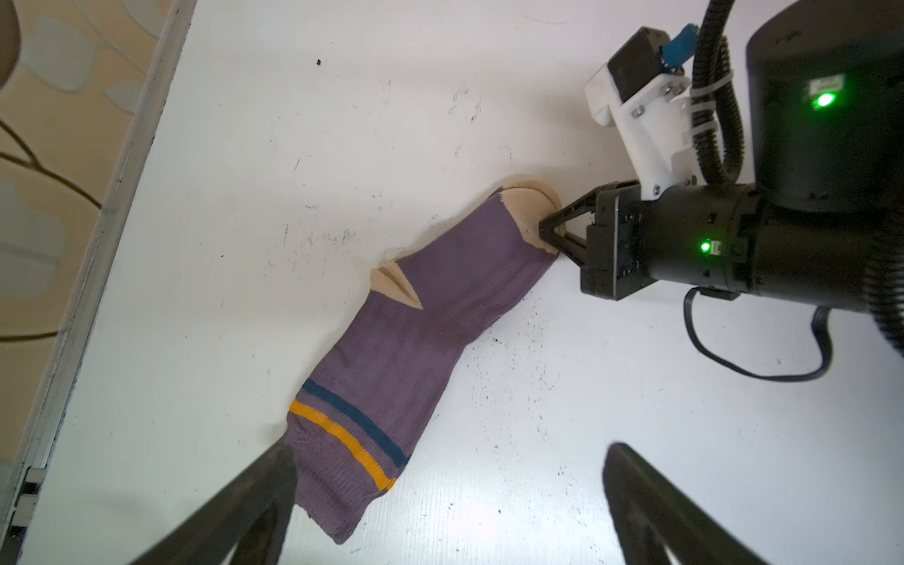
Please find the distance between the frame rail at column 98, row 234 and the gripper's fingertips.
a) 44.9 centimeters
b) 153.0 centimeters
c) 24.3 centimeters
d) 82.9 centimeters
a) 44.9 centimeters
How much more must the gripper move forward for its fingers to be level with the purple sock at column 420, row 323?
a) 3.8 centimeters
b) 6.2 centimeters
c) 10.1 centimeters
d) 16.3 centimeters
d) 16.3 centimeters
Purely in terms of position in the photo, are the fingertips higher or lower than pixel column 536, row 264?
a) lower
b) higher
a) lower
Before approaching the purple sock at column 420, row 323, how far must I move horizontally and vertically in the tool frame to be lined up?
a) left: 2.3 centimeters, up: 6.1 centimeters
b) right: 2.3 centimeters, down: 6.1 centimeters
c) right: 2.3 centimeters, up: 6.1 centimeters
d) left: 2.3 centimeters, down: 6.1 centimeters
d) left: 2.3 centimeters, down: 6.1 centimeters
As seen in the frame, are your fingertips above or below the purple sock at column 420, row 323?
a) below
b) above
a) below
